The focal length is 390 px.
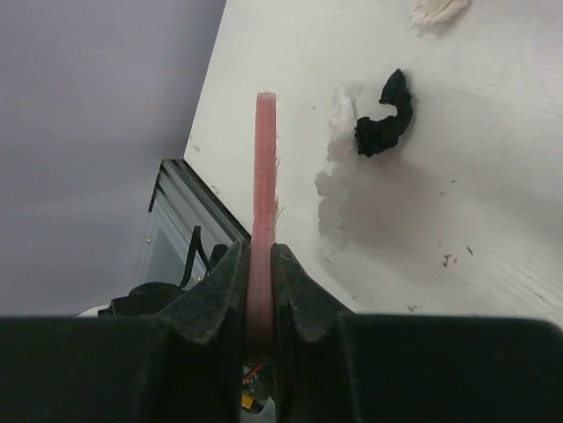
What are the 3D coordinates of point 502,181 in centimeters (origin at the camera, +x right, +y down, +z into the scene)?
(12.6, -1.7, 22.5)

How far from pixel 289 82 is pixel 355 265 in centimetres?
18.0

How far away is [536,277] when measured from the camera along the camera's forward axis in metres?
0.21

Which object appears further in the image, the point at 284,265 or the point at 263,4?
the point at 263,4

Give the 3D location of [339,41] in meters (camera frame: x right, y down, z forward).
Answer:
(0.048, -0.139, 0.316)

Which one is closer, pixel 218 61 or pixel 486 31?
pixel 486 31

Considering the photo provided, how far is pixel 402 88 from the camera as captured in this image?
26.7 centimetres

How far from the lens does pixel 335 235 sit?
0.32 metres

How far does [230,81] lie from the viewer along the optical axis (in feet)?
1.44

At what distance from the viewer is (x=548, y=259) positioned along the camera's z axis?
0.683 feet

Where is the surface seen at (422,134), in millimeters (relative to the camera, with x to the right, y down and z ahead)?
(94, -52, 261)

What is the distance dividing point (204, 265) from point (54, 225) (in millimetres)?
232

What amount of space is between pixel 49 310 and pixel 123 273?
119 mm

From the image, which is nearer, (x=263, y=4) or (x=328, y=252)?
(x=328, y=252)

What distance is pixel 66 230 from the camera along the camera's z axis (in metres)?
0.54

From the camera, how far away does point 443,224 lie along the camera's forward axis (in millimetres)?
251

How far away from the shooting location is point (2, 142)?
43.3 cm

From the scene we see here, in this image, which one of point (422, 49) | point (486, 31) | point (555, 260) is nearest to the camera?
point (555, 260)

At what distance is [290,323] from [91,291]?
63.6 cm

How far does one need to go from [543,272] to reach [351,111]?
0.17 m

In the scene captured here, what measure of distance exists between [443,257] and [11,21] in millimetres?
457

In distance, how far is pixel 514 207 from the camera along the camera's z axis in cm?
22.0

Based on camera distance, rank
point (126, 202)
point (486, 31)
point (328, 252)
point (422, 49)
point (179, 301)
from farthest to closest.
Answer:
point (126, 202), point (328, 252), point (422, 49), point (486, 31), point (179, 301)
